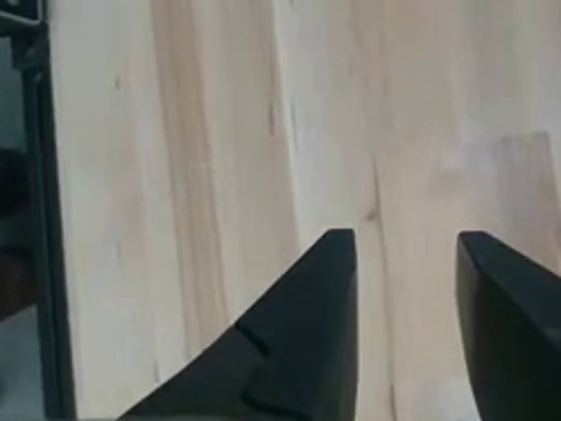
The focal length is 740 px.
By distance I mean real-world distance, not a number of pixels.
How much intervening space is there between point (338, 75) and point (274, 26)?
47 millimetres

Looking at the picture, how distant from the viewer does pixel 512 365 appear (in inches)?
3.30

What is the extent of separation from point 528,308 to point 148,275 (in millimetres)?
359

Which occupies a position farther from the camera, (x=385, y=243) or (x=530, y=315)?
(x=385, y=243)

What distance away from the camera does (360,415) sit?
38.3cm

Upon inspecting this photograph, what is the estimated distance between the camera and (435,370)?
370mm

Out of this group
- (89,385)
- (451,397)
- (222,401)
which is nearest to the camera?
(222,401)

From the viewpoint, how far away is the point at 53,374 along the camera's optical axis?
0.441m

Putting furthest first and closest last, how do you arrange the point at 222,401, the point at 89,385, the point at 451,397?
the point at 89,385, the point at 451,397, the point at 222,401

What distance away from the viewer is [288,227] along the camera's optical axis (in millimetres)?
397

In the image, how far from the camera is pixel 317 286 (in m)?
0.085

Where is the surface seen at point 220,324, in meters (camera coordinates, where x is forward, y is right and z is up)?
(0.410, -0.031, -0.060)

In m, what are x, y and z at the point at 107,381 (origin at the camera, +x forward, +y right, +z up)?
(0.431, -0.094, -0.094)

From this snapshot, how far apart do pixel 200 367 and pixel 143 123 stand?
371 millimetres

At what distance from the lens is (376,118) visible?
380 mm

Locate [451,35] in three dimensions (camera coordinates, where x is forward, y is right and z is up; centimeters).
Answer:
(36.5, 8.8, 9.0)

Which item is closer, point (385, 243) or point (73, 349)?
point (385, 243)

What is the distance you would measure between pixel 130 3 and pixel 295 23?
0.339ft

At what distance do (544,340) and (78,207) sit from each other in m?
0.392

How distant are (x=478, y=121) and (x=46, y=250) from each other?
0.256 meters

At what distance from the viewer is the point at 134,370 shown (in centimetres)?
42.6

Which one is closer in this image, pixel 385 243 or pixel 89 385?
pixel 385 243

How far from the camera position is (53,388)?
1.447 feet
